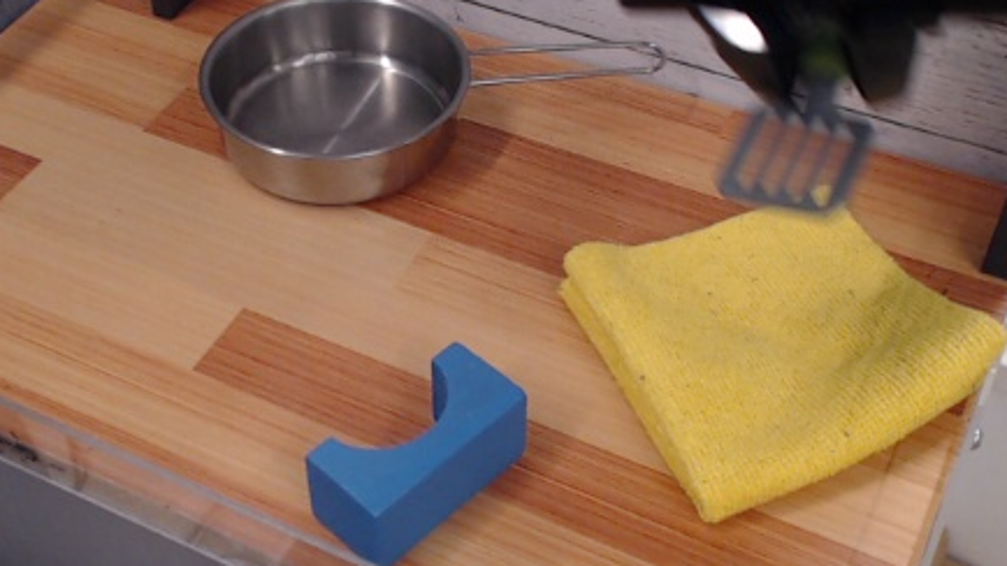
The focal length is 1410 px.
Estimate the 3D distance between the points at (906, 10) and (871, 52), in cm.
1.7
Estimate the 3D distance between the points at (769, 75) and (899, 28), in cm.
4.6
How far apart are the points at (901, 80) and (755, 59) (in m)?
0.037
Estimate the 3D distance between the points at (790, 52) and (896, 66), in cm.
4.1
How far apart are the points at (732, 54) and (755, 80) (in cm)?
1.8
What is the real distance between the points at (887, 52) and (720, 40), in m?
0.041
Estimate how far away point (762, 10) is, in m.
0.354
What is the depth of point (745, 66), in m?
0.372
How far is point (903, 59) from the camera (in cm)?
34.9
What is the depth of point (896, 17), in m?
0.335
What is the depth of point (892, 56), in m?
0.349
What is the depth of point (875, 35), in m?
0.340
